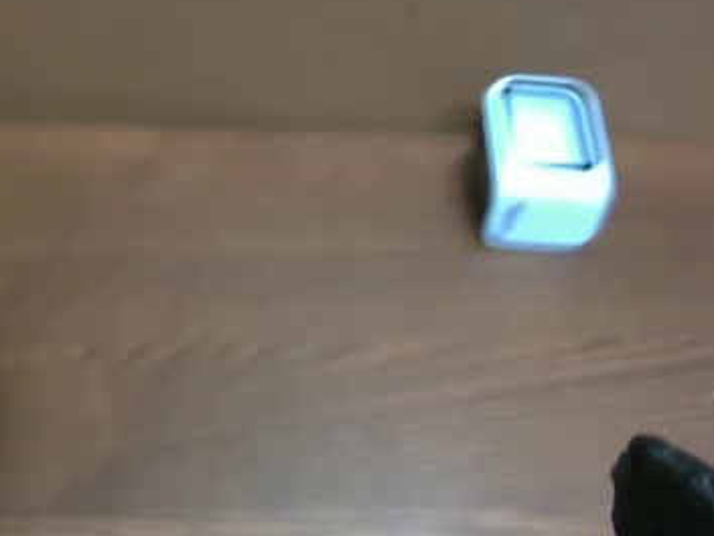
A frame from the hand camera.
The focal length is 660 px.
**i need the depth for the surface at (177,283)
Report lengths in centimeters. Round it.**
Estimated at 48 cm.

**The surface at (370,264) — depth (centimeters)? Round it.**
53 cm or so.

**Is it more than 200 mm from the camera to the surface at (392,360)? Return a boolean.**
true

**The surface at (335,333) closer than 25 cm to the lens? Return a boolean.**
false

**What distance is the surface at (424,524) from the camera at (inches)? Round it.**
It's about 16 in away.

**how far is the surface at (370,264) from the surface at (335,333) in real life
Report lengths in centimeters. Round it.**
7 cm or so.

